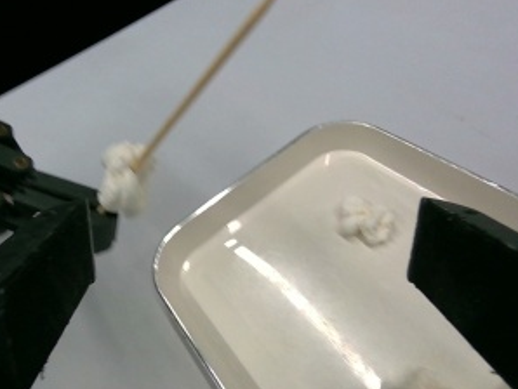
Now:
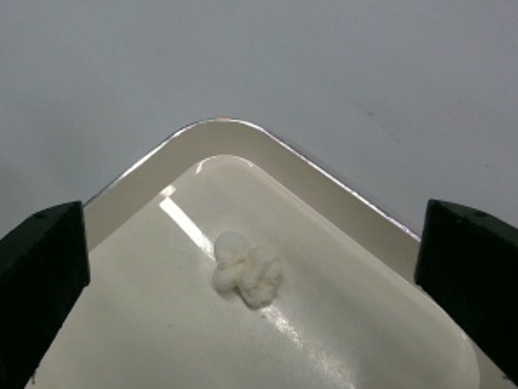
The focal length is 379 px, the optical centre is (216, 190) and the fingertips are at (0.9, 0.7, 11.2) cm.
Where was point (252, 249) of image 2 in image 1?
[370, 205]
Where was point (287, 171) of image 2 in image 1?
[393, 156]
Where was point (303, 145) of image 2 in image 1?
[405, 137]
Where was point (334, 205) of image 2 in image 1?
[433, 175]
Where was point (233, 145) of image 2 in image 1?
[349, 141]
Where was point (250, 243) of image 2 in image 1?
[368, 202]
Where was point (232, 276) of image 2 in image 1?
[355, 222]
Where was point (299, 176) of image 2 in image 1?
[403, 158]
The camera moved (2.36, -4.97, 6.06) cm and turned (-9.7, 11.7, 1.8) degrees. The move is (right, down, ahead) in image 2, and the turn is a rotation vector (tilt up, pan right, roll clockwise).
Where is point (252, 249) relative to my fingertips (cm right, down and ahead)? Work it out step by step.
Same point in image 1: (370, 205)
Lens distortion: small
Without the rotation = (370, 205) rotated by (9.7, -11.7, -1.8) degrees = (286, 138)
Disparity in y = 138 - 249 = -111 px
Pixels from centre = 138 - 190 = -52 px
Depth = (focal length * move down - pixels from centre * move ahead) / disparity = (379 * (-4.97) - (-52) * 6.06) / (-111) = (-1883.63 - (-315.12)) / (-111) = -1568.51 / (-111) = 14.1 cm
Right of the camera = (x - centre x) * depth / focal length = (252 - 216) * 14.1 / 379 = 1.3 cm
Down from the camera = (y - centre y) * depth / focal length = (249 - 190) * 14.1 / 379 = 2.2 cm
From the fingertips = (right, down, depth) - fingertips = (1.3, 2.2, 14.1) - (0.9, 0.7, 11.2) = (0.4, 1.5, 2.9) cm
If I closed now, would that point be between the fingertips? no
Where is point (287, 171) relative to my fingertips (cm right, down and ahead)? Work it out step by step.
Same point in image 1: (393, 156)
Lens distortion: small
Without the rotation = (393, 156) rotated by (9.7, -11.7, -1.8) degrees = (307, 90)
Disparity in y = 90 - 171 = -81 px
Pixels from centre = 90 - 190 = -100 px
Depth = (focal length * move down - pixels from centre * move ahead) / disparity = (379 * (-4.97) - (-100) * 6.06) / (-81) = (-1883.63 - (-606)) / (-81) = -1277.63 / (-81) = 15.8 cm
Right of the camera = (x - centre x) * depth / focal length = (287 - 216) * 15.8 / 379 = 3.0 cm
Down from the camera = (y - centre y) * depth / focal length = (171 - 190) * 15.8 / 379 = -0.8 cm
From the fingertips = (right, down, depth) - fingertips = (3.0, -0.8, 15.8) - (0.9, 0.7, 11.2) = (2.1, -1.5, 4.6) cm
If I closed now, would that point be between the fingertips? no
